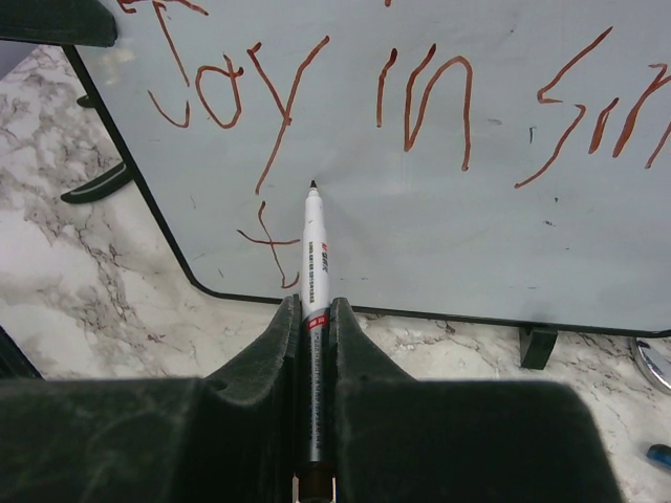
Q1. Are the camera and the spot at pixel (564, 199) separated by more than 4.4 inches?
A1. Yep

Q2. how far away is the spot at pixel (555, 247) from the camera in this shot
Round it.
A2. 0.19 meters

